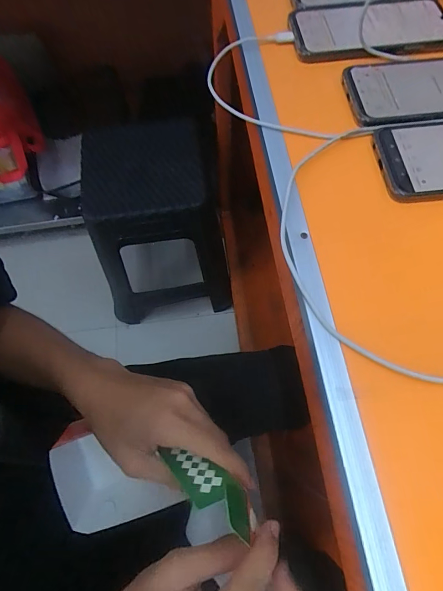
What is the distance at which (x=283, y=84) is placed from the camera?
16.45 inches

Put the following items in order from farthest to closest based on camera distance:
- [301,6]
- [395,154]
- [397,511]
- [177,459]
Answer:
[301,6]
[395,154]
[177,459]
[397,511]

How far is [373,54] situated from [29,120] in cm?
95.3

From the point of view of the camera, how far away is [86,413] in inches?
11.77

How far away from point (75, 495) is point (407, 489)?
29.0cm

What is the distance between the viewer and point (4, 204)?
1.108 m

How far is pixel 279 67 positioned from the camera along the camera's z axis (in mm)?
404

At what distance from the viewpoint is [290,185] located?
0.302m

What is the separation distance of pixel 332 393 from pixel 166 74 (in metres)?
1.289

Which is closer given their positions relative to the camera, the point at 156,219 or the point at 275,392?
the point at 275,392

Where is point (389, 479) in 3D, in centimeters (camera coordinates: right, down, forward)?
(11.5, 12.6, 24.5)

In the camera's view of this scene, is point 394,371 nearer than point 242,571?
No

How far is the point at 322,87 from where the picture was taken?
39.9 centimetres

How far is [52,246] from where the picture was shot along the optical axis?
1174 millimetres

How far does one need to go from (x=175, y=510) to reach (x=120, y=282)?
70.3 cm

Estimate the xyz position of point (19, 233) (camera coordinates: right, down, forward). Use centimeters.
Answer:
(-64.1, -19.6, 113.7)

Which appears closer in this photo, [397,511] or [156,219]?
[397,511]

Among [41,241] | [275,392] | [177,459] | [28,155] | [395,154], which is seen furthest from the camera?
[41,241]

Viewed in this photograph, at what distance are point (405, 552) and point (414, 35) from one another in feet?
1.587

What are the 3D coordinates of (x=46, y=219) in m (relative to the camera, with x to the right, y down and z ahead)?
(-0.554, -0.242, 1.135)

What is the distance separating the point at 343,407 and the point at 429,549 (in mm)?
101

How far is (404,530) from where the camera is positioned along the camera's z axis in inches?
9.27

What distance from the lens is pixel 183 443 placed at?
26.4 centimetres
